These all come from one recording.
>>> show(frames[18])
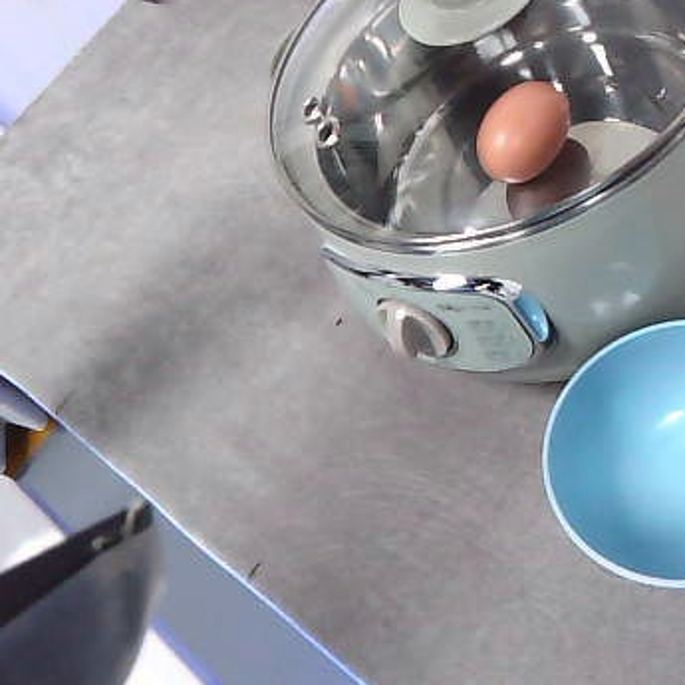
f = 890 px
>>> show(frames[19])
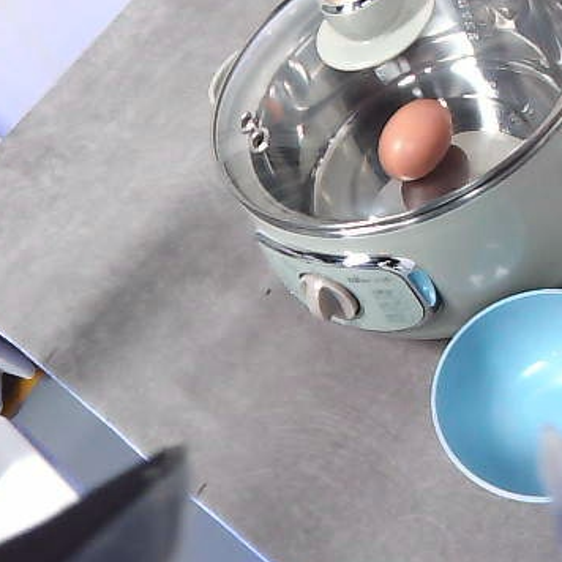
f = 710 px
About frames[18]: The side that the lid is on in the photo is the right.
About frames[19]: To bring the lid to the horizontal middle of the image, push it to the left.
